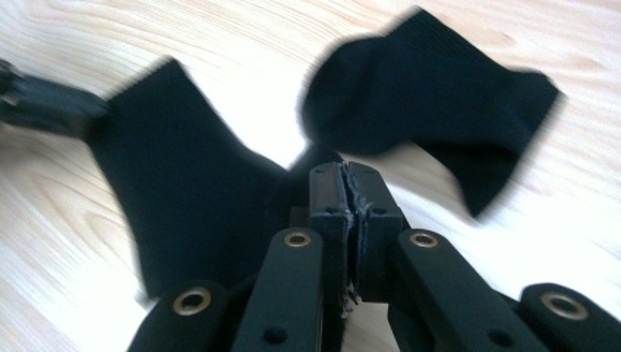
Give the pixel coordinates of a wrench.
not in frame
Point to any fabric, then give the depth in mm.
column 182, row 198, 171 millimeters
